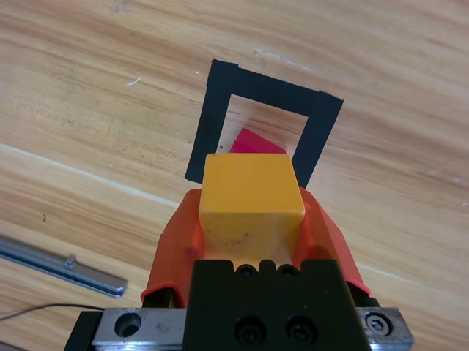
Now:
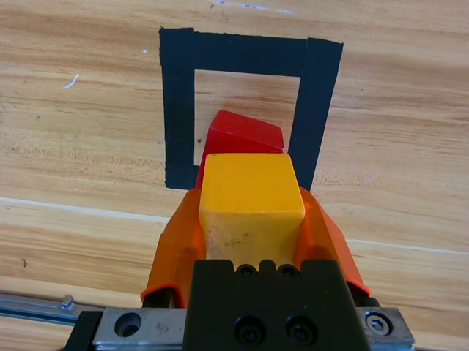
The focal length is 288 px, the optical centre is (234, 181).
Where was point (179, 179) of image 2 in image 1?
[198, 174]
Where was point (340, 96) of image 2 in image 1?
[334, 137]
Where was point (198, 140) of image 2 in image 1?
[221, 147]
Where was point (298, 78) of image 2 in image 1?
[306, 117]
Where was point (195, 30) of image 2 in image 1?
[239, 66]
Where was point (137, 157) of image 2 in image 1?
[168, 150]
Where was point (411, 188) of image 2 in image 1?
[376, 219]
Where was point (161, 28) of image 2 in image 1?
[214, 59]
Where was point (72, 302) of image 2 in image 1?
[74, 261]
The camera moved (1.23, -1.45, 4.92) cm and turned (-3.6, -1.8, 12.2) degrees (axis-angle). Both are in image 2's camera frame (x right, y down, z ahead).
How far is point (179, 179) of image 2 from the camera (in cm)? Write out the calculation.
In image 1: (198, 174)
Lens distortion: small
Without the rotation = (198, 174) rotated by (3.6, 1.8, -12.2) degrees = (204, 163)
Shift in x = 204 - 179 = 25 px
Pixels from centre = 204 - 234 = -30 px
Depth = (focal length * move right - pixels from centre * move ahead) / shift = (288 * 1.23 - (-30) * 4.92) / 25 = (354.24 - (-147.6)) / 25 = 501.84 / 25 = 20.1 cm
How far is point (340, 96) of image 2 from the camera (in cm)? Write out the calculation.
In image 1: (334, 137)
Lens distortion: small
Without the rotation = (334, 137) rotated by (3.6, 1.8, -12.2) degrees = (332, 96)
Shift in x = 332 - 340 = -8 px, too small to triangulate
Depth ≈ 16.8 cm
